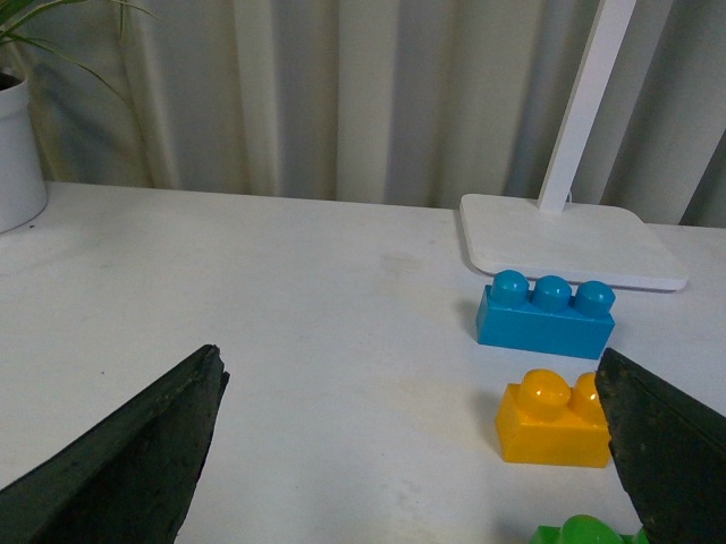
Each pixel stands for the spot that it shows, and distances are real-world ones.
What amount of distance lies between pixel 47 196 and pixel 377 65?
0.412 metres

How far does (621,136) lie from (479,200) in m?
0.192

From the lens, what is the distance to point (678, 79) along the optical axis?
54.1 centimetres

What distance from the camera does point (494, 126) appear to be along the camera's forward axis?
0.569 meters

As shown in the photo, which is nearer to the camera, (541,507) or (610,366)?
(610,366)

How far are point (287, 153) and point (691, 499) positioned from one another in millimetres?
584

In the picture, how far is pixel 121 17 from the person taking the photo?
51.4 cm

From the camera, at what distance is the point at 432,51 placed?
1.779 ft

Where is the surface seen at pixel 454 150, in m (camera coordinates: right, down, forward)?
(0.122, -0.171, 0.604)

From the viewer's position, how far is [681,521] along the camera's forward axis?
0.077 meters

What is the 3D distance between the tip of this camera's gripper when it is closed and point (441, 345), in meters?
0.270

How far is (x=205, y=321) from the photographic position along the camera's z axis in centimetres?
37.3

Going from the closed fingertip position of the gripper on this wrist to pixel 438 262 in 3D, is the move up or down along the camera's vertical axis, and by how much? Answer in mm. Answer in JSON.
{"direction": "up", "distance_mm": 35}

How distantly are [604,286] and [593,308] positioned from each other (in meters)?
0.022

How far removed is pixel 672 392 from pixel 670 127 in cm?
62.2

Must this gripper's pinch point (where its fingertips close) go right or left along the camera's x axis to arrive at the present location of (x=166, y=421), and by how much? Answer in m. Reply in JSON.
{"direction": "left", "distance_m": 0.043}

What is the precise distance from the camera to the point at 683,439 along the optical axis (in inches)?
2.96

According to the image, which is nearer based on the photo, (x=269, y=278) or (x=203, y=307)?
(x=203, y=307)

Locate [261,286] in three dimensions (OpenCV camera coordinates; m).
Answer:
(-0.093, 0.007, 0.419)

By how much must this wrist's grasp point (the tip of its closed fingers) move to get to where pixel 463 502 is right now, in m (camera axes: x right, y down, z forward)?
(0.046, 0.108, 0.151)

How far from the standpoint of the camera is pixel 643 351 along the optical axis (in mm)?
370

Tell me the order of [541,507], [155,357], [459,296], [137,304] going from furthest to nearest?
[459,296] → [137,304] → [155,357] → [541,507]

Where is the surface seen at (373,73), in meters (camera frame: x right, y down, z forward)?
(0.013, -0.246, 0.539)

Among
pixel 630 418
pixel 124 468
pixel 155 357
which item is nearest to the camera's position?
pixel 124 468

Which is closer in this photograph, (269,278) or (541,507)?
(541,507)

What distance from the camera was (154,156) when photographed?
24.01 inches

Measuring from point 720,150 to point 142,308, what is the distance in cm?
71.5
